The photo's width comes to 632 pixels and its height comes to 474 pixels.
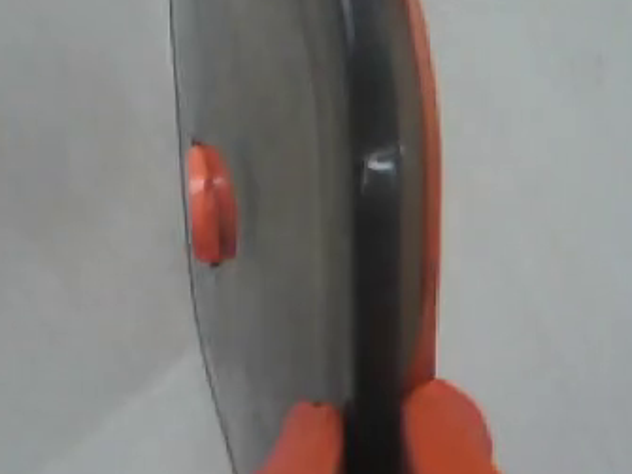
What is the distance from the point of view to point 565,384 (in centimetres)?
44.9

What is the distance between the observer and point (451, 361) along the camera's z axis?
412mm

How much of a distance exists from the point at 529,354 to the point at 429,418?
13.54 inches

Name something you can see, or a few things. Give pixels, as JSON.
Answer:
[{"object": "lid", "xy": [276, 165]}]

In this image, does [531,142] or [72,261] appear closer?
[72,261]

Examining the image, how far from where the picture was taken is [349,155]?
0.099 metres

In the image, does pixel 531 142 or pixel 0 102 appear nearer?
pixel 0 102

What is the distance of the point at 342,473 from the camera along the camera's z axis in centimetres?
9.9

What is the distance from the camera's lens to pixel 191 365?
0.345 meters

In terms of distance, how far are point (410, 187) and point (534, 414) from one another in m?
0.362

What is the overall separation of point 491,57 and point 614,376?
0.570 feet

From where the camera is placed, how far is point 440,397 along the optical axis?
0.372ft

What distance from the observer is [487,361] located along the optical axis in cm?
42.4

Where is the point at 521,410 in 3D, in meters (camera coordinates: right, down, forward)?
(0.096, 0.081, 0.433)

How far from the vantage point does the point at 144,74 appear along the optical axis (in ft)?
1.131

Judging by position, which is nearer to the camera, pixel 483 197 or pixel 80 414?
pixel 80 414

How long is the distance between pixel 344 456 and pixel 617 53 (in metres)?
0.433

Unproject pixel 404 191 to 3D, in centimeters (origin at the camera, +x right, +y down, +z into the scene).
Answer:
(1.0, -0.5, 9.9)
